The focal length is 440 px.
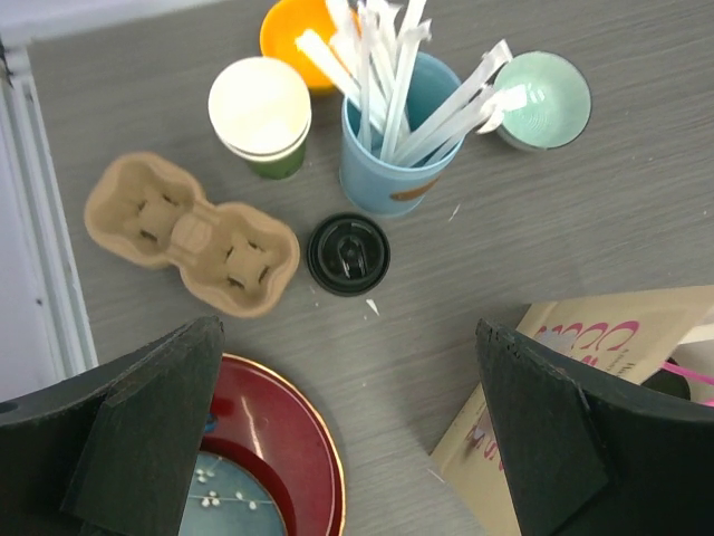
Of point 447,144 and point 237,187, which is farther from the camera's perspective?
point 237,187

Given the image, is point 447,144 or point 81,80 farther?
point 81,80

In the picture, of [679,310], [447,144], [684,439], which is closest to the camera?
[684,439]

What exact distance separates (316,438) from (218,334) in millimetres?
352

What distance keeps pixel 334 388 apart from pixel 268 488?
0.123m

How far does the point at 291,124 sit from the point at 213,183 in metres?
0.159

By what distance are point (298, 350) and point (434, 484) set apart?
207 millimetres

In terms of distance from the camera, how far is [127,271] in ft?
1.578

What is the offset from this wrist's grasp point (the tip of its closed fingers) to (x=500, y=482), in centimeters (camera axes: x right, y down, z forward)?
(10.3, 13.1, 15.6)

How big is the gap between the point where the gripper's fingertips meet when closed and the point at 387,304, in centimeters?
34.6

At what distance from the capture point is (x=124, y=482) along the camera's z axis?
0.085m

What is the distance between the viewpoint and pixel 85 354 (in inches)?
19.00

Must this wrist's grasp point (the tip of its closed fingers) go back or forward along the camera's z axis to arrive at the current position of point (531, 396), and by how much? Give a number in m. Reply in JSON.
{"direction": "back", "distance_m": 0.046}

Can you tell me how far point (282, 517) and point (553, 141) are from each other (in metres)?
0.496

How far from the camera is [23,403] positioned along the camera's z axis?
0.077 m

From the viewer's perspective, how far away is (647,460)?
6.3 cm

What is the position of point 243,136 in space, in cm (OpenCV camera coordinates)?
(-9.9, -11.6, 38.0)

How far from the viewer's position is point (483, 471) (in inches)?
13.40

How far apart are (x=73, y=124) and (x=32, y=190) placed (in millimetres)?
96

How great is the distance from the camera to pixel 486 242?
0.508 metres

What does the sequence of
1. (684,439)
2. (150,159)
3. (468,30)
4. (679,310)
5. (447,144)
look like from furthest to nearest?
(468,30)
(150,159)
(447,144)
(679,310)
(684,439)

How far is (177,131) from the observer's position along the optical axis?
50.4 cm

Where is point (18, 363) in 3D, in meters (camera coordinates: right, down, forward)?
(-0.360, 0.099, 0.459)

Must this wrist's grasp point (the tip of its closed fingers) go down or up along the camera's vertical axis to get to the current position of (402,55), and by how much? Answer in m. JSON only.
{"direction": "up", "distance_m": 0.189}

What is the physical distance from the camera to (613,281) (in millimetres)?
510

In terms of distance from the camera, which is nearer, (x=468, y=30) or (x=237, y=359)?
(x=237, y=359)

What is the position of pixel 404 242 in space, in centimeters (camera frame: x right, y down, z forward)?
(5.3, -3.1, 50.3)
